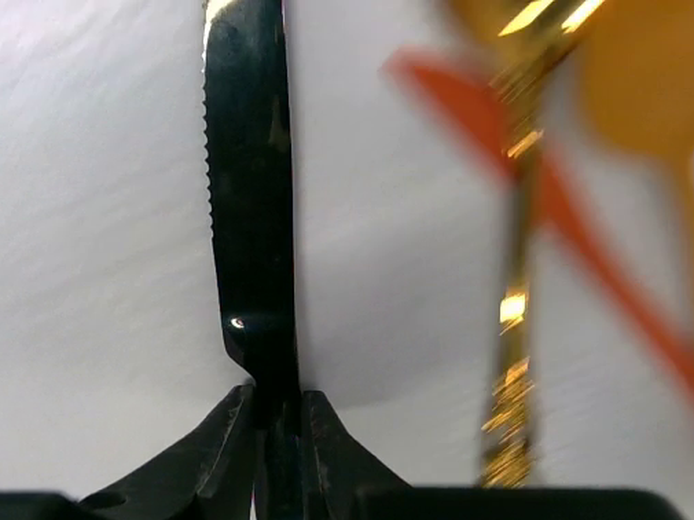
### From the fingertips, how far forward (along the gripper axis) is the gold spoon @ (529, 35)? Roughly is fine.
2 centimetres

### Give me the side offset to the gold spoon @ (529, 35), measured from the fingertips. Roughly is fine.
right: 5 centimetres

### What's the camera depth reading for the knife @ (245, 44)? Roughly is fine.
11 centimetres

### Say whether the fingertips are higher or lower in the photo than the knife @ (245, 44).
lower

